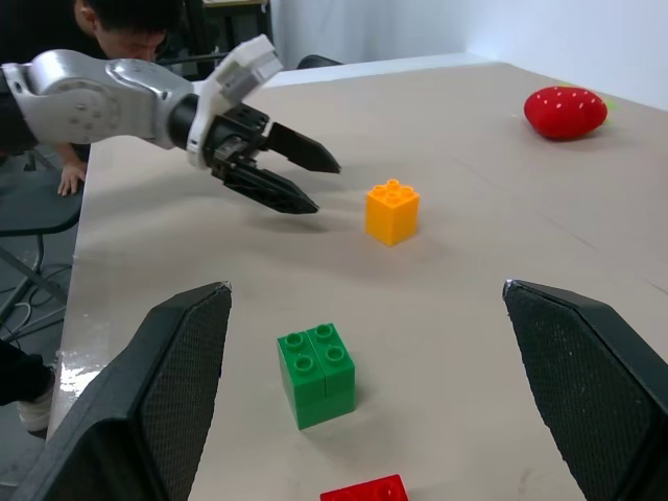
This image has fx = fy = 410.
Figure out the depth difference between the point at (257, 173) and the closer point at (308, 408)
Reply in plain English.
120 mm farther.
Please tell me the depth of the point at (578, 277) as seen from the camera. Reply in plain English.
I'd estimate 287 mm.
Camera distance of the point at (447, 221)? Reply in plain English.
It's roughly 351 mm from the lens.
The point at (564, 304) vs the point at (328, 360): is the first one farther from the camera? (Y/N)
N
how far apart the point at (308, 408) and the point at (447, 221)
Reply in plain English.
Roughly 217 mm in a straight line.
